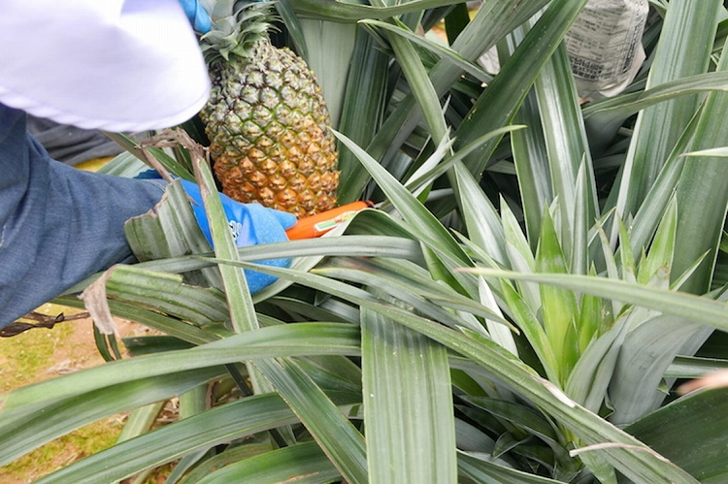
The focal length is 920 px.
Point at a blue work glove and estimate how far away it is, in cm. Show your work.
Pixel: (247, 229)
Opposite edges: (182, 179), (289, 264)
Size in pixels = sqrt((289 - 182)**2 + (264 - 179)**2) = 137 px
Actual size ~ 13.0 cm
Depth = focal length * actual size / size in pixels = 920 * 13.0 / 137 = 87.3 cm
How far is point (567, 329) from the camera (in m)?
0.745
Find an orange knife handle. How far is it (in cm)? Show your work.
Pixel: (325, 220)
Opposite edges: (286, 235), (371, 202)
Size in pixels = sqrt((371 - 286)**2 + (235 - 202)**2) = 91 px
Actual size ~ 9.0 cm
Depth = focal length * actual size / size in pixels = 920 * 9.0 / 91 = 91.0 cm
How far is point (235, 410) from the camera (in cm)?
77.5
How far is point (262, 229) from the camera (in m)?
0.876
